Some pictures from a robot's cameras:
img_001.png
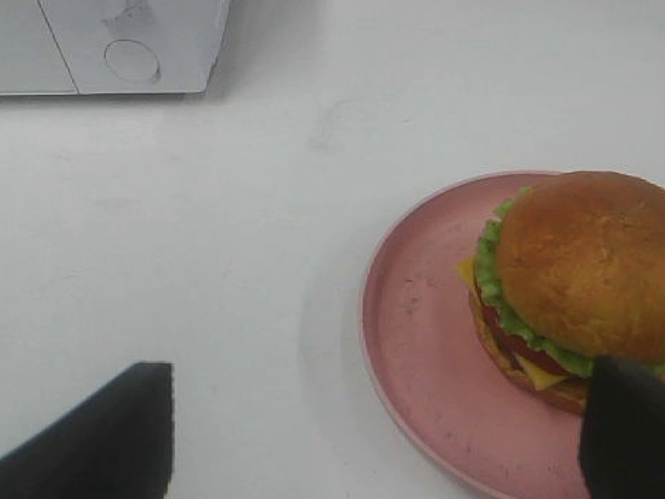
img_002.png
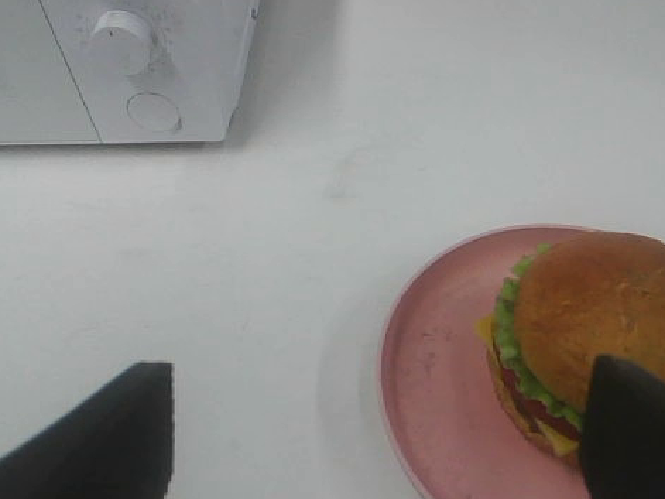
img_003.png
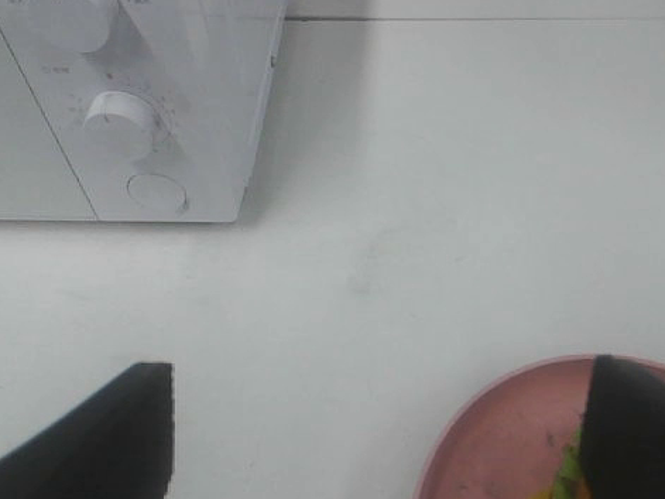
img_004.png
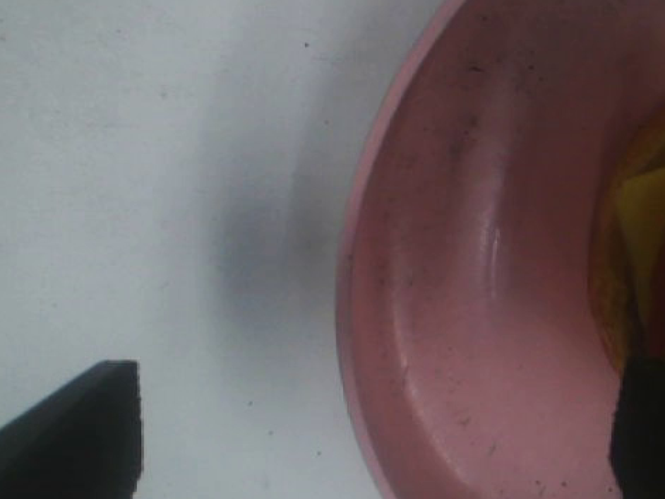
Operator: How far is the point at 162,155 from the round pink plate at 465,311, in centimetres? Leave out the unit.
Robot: 8.7
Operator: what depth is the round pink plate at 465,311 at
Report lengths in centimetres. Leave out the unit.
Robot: 18.5
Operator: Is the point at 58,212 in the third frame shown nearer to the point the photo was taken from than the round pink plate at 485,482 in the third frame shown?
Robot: Nope.
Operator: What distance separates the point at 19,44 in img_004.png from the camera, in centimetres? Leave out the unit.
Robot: 16.9
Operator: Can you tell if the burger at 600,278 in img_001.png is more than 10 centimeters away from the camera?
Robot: Yep.
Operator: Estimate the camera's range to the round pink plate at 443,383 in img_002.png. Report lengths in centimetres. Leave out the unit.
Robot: 40.1
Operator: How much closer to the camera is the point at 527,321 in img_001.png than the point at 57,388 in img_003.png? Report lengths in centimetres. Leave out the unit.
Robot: 10.1
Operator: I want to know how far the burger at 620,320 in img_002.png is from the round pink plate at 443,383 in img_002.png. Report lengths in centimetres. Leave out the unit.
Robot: 12.3
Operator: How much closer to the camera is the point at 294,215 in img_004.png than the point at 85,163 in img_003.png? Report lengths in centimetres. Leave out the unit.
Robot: 24.7
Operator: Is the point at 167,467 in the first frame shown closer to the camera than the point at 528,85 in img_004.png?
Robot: Yep.
